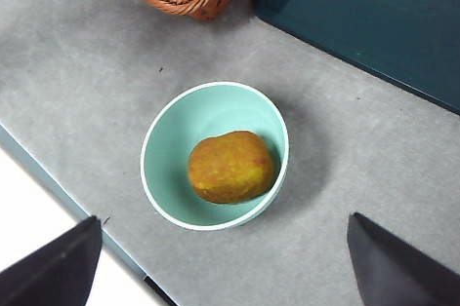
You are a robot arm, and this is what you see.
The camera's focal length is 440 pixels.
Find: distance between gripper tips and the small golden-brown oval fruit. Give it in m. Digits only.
0.213
